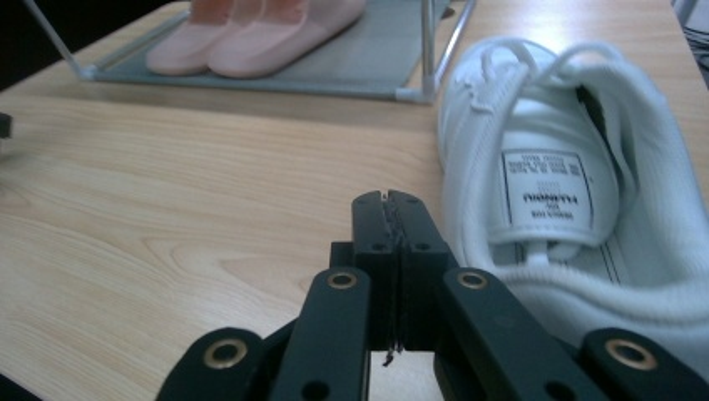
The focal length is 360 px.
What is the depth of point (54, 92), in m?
0.476
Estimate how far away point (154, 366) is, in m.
0.193
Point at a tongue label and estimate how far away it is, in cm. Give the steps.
Position in the image: (547, 196)
Opposite edges: (505, 189), (587, 189)
Size in the image = 587 - 505 = 82 px
Physical size ≈ 3.4 cm
Depth = focal length · physical size / size in the image = 360 · 3.4 / 82 = 14.9 cm
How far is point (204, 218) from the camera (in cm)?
26.8
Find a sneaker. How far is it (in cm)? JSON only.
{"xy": [574, 213], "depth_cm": 15.4}
